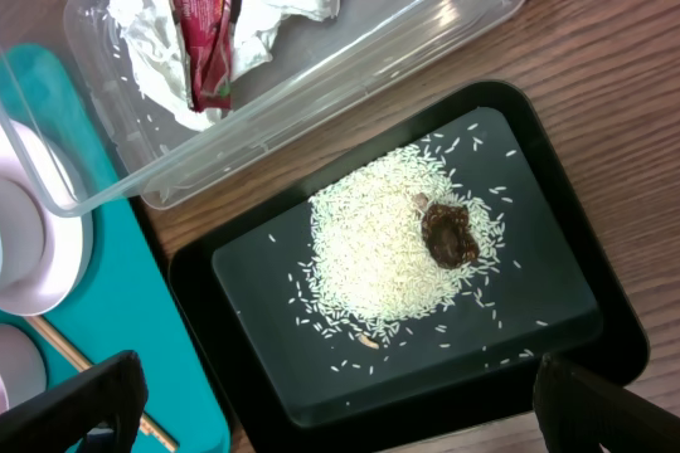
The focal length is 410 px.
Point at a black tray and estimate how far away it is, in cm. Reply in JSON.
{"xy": [309, 408], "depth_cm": 33.3}
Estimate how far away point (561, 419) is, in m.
0.084
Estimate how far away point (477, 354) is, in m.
0.283
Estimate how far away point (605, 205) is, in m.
0.245
